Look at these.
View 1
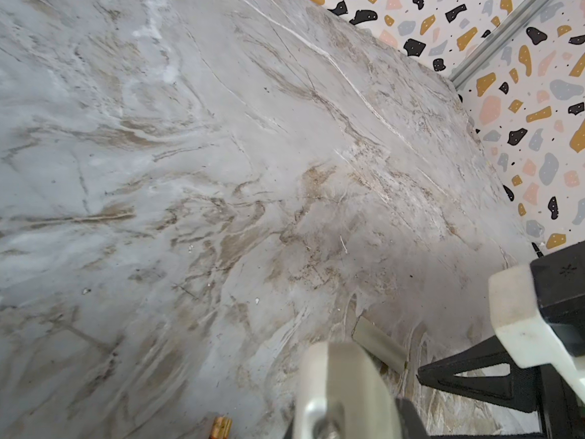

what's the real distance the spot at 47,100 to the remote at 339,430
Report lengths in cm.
Straight line: 28.4 cm.
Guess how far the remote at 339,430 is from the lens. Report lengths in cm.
5.9 cm, roughly.
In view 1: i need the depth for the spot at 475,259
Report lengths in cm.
It's roughly 45.2 cm from the lens.
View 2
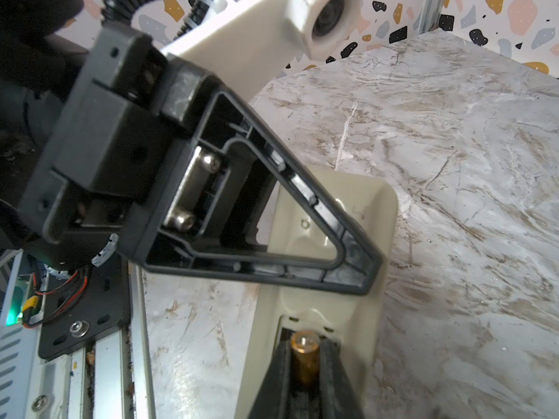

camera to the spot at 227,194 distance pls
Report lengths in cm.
Around 10.3 cm.
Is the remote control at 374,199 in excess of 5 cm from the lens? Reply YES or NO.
YES
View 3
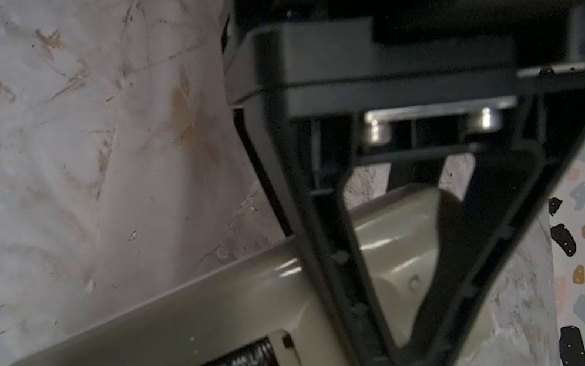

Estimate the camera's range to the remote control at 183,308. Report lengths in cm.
I'd estimate 9.1 cm.
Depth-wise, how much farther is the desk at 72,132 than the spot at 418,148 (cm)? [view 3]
Estimated 10.7 cm.
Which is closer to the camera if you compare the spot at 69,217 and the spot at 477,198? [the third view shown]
That's the spot at 477,198.
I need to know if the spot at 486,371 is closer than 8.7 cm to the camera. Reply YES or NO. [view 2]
NO
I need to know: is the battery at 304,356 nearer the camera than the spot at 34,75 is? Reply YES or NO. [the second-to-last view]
YES
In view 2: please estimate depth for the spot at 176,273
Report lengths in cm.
Somewhere near 9.6 cm.
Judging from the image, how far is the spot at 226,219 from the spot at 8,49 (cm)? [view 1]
17.1 cm or so.
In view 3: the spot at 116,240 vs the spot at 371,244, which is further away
the spot at 116,240
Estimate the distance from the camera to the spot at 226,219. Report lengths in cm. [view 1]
28.3 cm from the camera.
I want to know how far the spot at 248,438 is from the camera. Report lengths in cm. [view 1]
Close to 21.7 cm.
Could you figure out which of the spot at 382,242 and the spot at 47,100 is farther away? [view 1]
That would be the spot at 382,242.
